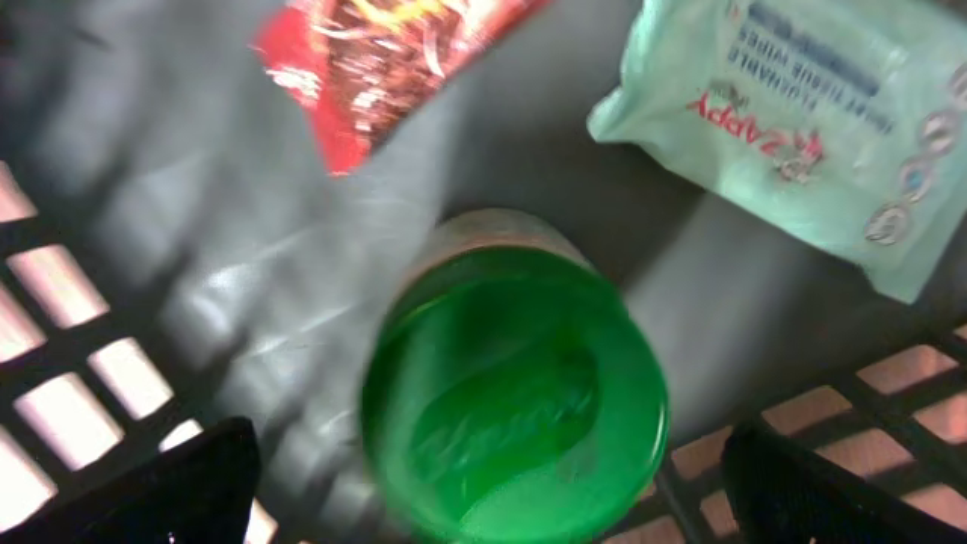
left shift needed to align gripper with the pale green wipes pack? Answer in JSON.
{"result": false}
left shift needed to align gripper with the red packet? Answer in JSON.
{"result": true}
what depth is the red packet at
(Unit: metres) A rough figure will do. Answer in JSON.
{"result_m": 0.14}
What do the fingertips have to move, sideways, up/down and forward/back, to reach the green-lidded container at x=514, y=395 (metres)? A rough figure will do. Answer in JSON. Use signs: + is right and down and forward.
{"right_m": 0.01, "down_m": -0.01, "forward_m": 0.01}
Do the fingers need to come up or go down in the wrist cam's view to aim at the pale green wipes pack? Answer in JSON.
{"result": "up"}
As the gripper's camera sees it, which way, up or down, to aim at the red packet? Answer in JSON.
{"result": "up"}
how far do the fingers have to go forward to get to the pale green wipes pack
(Unit: metres) A rough figure will do. Answer in JSON.
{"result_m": 0.08}
